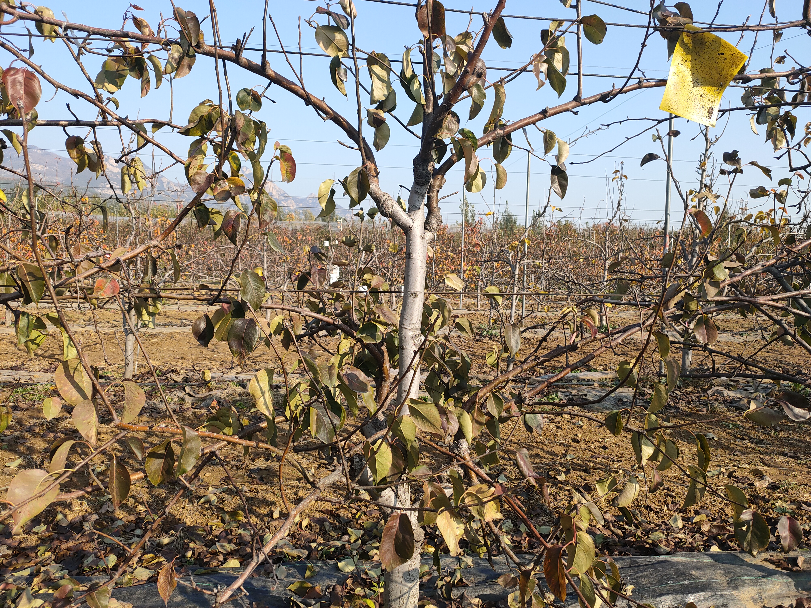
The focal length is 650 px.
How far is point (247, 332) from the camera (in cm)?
188.1
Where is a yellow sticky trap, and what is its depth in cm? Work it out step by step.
Location: (700, 76)
Opposite edges: (684, 118), (714, 35)
Size in the image = sqrt((714 - 684)^2 + (118 - 35)^2) = 88 px
Real size: about 21.0 cm
Distance = focal length * real size / size in the image = 650 * 21.0 / 88 = 155.1 cm
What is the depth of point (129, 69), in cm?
230.3
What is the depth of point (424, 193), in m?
2.213
